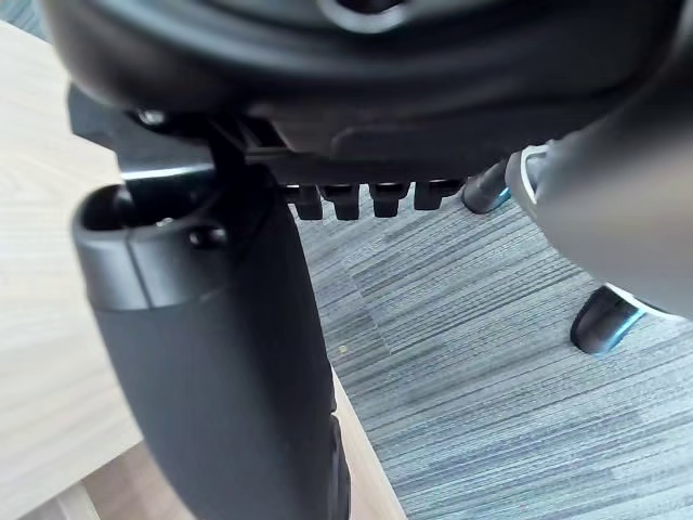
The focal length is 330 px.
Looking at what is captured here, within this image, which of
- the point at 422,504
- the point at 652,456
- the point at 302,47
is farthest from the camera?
the point at 422,504

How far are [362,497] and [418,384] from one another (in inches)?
8.97

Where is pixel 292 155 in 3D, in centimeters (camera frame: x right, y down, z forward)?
(-1.2, -2.1, 6.5)

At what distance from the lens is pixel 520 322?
1.854 ft

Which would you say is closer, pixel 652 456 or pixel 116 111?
pixel 116 111

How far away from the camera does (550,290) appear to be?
1.800ft

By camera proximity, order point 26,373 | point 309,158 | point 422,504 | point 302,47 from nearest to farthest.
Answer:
point 302,47
point 309,158
point 26,373
point 422,504

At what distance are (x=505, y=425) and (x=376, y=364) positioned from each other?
0.249m

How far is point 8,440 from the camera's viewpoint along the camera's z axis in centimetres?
19.5

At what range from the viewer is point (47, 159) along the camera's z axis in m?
0.304

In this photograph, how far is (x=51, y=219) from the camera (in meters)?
0.283

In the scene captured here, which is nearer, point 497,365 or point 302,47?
point 302,47

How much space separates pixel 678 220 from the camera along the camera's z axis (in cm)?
7.3

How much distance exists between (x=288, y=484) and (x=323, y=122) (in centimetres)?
7.2

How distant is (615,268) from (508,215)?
0.498m

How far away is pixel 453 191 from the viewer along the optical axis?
0.099m

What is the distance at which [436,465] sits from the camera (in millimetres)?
621

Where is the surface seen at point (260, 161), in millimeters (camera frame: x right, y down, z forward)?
(-18, -20, 65)

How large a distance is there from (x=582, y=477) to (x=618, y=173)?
69.3 cm

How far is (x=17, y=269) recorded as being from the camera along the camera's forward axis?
0.242 m

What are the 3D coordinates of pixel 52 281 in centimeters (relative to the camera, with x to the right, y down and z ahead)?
(-24.1, 1.4, 26.1)

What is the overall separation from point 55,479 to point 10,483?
0.027 m

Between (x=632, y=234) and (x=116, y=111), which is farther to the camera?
(x=632, y=234)
